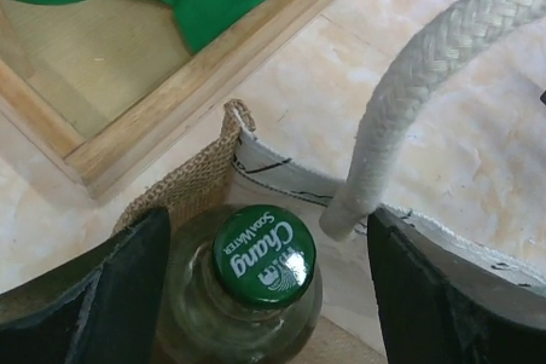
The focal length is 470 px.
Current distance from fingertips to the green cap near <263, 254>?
1.4 inches.
